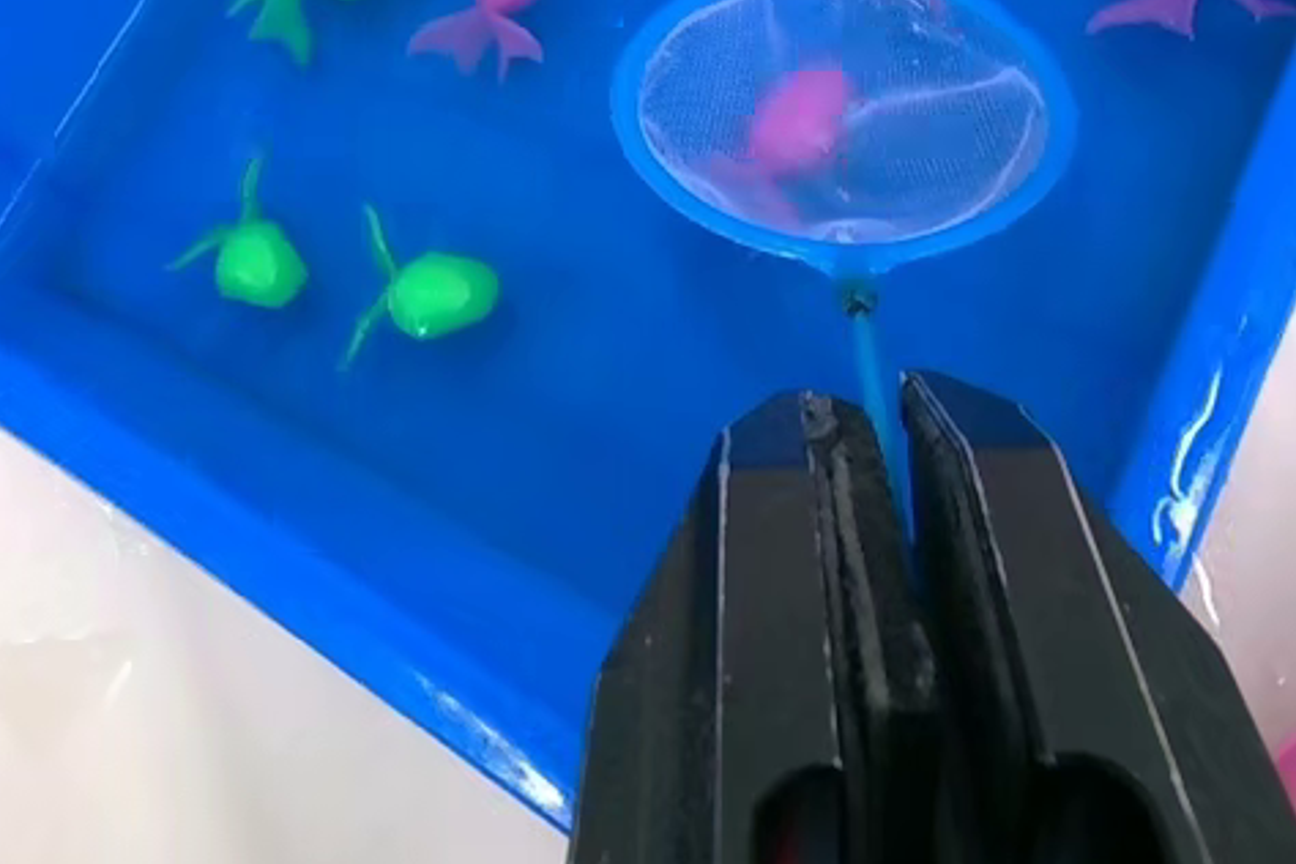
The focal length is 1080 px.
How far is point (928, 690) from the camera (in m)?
0.06
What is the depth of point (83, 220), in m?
0.26
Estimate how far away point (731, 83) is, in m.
0.18
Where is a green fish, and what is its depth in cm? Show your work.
Position in the image: (261, 272)
Opposite edges: (231, 225), (305, 283)
Span in pixels = sqrt((305 - 231)^2 + (283 - 225)^2) = 94 px
True span: about 2.1 cm
Distance = focal length * true span / span in pixels = 1080 * 2.1 / 94 = 24.1 cm
